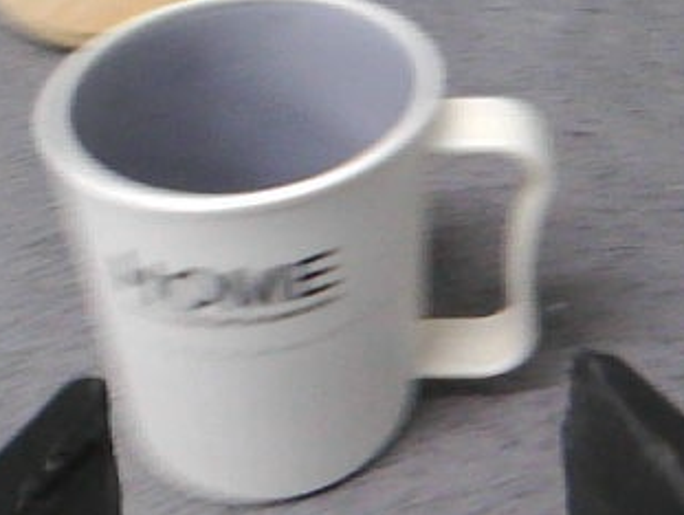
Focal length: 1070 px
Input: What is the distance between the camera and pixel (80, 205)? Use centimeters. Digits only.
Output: 21
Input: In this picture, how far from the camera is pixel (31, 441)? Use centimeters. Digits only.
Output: 10
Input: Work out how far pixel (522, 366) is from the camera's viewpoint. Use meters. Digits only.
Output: 0.29
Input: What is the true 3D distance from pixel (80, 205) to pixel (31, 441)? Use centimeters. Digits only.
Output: 11
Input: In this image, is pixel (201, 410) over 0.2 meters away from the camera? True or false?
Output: true
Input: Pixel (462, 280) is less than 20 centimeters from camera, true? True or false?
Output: false
